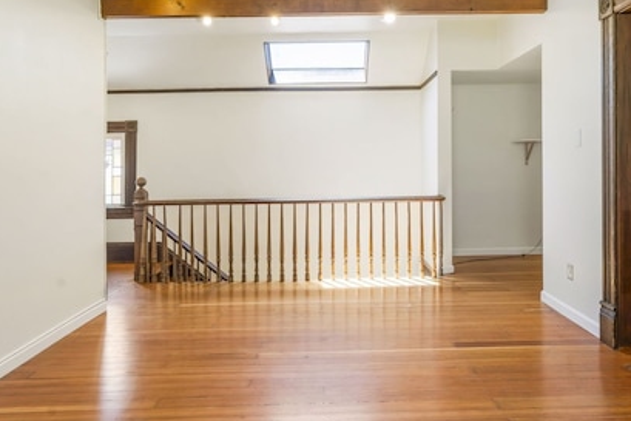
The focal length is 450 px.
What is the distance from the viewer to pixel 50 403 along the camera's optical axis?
2.35m

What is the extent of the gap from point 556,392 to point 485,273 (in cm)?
259

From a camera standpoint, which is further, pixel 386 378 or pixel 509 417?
pixel 386 378

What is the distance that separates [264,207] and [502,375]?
4165 millimetres

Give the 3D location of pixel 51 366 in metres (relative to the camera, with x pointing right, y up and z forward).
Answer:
(-1.50, -0.87, 2.77)

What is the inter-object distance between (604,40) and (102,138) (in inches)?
142

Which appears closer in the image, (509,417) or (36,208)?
(509,417)

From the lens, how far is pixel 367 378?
249cm

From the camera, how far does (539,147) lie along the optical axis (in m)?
5.47

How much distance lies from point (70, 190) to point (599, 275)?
11.6ft

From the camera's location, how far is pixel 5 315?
104 inches

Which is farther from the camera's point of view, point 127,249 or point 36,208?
point 127,249

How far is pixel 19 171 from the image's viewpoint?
2.68 meters

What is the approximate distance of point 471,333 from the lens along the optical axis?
3.10 m

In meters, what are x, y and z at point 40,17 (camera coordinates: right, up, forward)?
(-1.71, 1.21, 2.80)

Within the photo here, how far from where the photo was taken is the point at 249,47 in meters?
5.39

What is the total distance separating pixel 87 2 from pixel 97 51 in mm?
361

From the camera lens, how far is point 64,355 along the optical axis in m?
2.92

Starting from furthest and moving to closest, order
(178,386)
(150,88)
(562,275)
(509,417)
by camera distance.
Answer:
(150,88), (562,275), (178,386), (509,417)

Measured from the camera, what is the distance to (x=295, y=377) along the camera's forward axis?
2.55m

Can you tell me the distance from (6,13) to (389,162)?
444 cm

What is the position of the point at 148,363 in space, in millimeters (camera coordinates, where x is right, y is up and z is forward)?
(-957, -867, 2781)

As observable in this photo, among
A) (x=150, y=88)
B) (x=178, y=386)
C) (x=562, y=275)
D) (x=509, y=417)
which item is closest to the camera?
(x=509, y=417)
